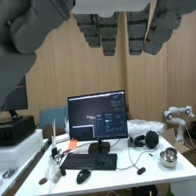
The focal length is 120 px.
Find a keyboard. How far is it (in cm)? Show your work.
Pixel: (89, 161)
Endpoints: (63, 161), (116, 161)
Size in pixels = 116 - 63 = 53 px
Actual size ≈ 44.5 cm
Depth = focal length · actual size / size in pixels = 120 · 44.5 / 53 = 100.8 cm
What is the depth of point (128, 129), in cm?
113.1
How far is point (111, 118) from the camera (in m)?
1.100
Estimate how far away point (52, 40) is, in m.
2.751
